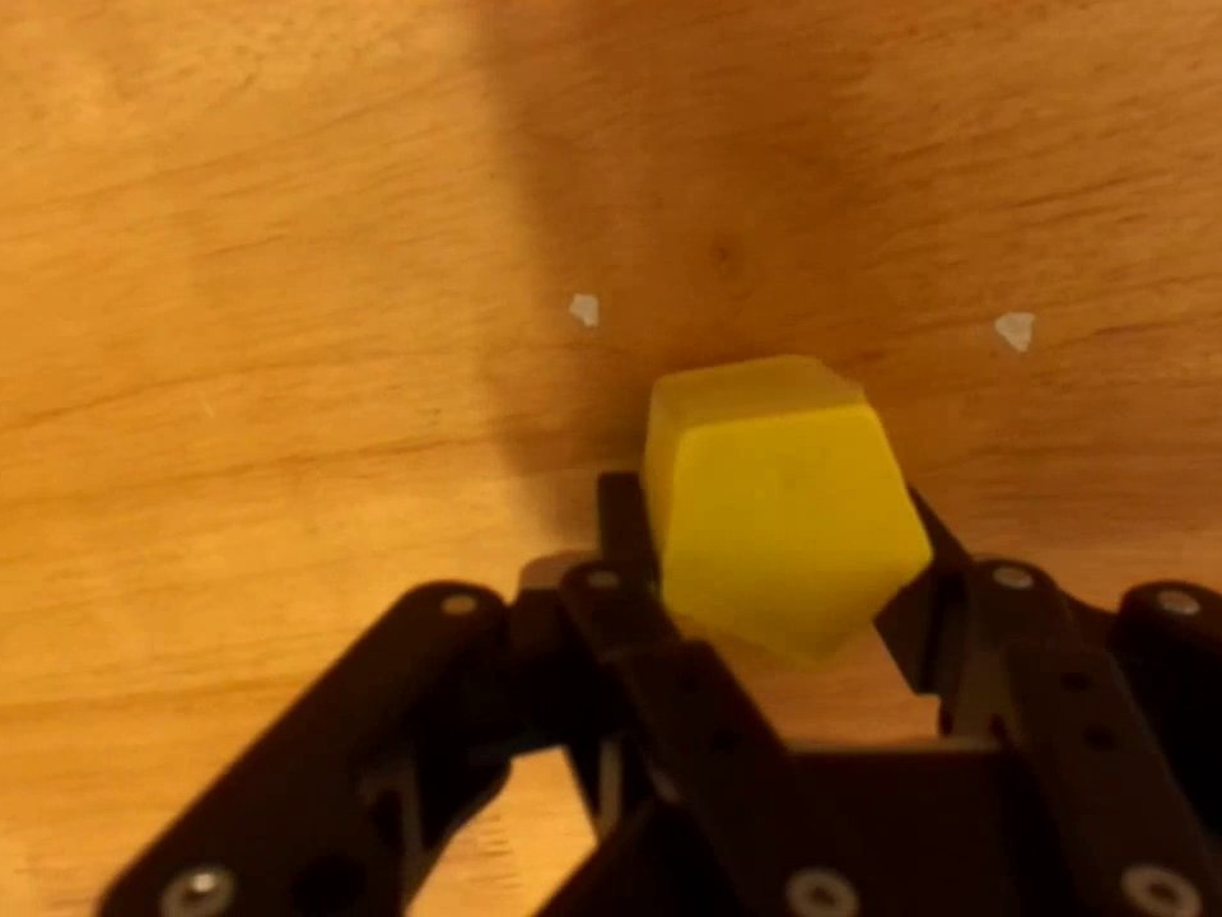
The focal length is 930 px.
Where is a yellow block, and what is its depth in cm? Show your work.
Pixel: (793, 517)
Opposite edges: (651, 532), (906, 489)
Size in pixels = √((906 − 651)² + (532 − 489)²) = 259 px
True size ≈ 3.7 cm
Depth = focal length × true size ÷ size in pixels = 930 × 3.7 ÷ 259 = 13.3 cm
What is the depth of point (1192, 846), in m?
0.072
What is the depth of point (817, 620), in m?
0.138
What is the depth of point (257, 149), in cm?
17.0
